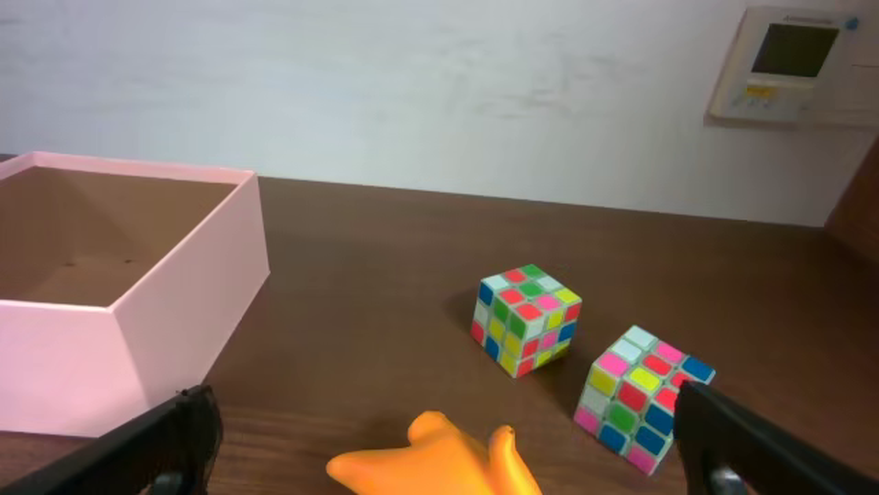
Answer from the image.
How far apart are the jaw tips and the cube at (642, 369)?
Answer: Close to 21.9 cm.
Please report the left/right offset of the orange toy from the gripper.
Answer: Probably 0.4 cm to the right.
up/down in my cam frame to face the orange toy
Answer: Go down to aim at the orange toy.
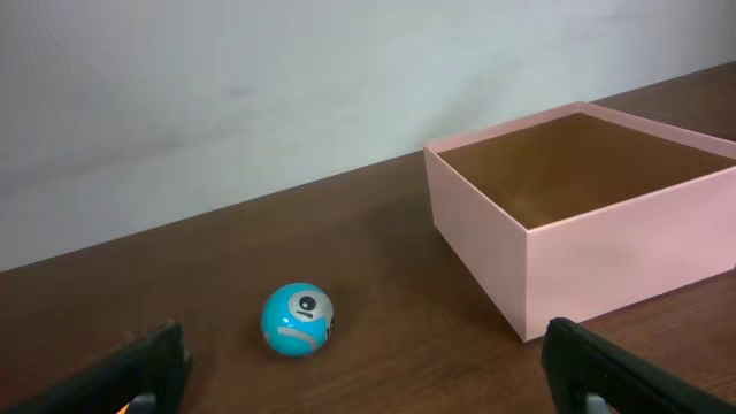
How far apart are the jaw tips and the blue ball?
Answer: Close to 20.4 cm.
